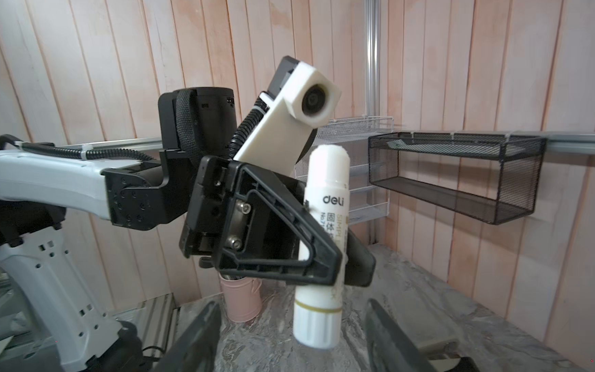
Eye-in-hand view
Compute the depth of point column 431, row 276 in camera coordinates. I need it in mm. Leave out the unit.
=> 675
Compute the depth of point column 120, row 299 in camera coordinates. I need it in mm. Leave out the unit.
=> 651
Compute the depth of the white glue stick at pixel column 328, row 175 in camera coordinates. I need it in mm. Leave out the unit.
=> 120
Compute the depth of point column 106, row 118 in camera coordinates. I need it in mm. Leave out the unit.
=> 562
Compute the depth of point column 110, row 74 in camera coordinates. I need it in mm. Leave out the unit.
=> 550
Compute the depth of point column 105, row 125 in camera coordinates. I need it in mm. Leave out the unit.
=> 563
